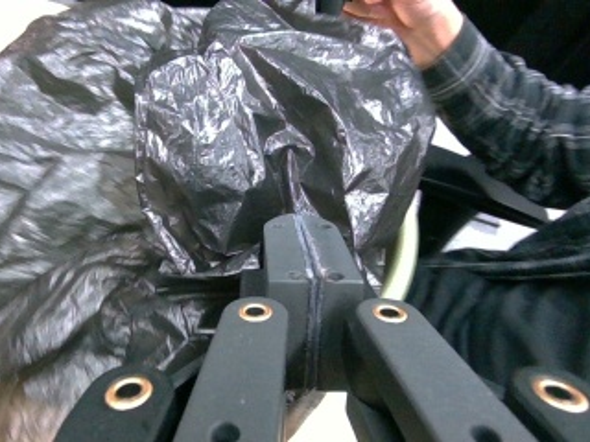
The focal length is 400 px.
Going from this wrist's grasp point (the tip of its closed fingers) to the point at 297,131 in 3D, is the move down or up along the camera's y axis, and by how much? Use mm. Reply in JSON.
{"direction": "up", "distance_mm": 42}

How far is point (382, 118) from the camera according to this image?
0.166 m

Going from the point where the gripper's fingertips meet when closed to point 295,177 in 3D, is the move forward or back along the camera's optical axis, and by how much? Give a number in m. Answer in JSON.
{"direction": "forward", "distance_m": 0.032}

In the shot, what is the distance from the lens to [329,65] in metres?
0.171

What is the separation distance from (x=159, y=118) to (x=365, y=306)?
0.348ft

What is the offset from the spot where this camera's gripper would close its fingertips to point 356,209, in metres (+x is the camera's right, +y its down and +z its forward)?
(0.021, -0.012, 0.028)

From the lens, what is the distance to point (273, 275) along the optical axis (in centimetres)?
8.4

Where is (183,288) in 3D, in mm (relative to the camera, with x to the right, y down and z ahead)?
(-38, 23, 132)

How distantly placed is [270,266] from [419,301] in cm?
49.6

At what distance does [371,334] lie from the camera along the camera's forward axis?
0.069 meters

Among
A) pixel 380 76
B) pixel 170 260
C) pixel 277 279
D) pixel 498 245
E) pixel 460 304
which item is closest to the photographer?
pixel 277 279

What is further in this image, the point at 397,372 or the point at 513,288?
the point at 513,288

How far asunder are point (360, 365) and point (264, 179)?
3.26 inches

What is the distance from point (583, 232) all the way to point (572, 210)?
0.093 feet

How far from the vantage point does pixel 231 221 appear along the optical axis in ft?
0.443

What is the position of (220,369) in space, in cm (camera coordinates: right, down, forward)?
(-1.1, 2.2, 5.8)

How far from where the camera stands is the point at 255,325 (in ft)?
0.224

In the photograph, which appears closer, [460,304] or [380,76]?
[380,76]

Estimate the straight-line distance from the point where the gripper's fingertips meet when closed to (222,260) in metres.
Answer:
0.034

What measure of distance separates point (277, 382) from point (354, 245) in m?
0.086

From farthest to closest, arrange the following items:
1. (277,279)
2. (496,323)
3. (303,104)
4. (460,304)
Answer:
(460,304), (496,323), (303,104), (277,279)

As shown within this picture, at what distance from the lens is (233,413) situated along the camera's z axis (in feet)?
0.166

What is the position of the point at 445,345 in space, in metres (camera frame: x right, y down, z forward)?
(0.024, 0.020, 0.066)

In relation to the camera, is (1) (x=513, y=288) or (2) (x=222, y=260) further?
(1) (x=513, y=288)

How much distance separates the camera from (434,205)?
62.6 cm

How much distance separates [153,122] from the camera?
0.142 meters

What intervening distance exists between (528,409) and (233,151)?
0.369 feet
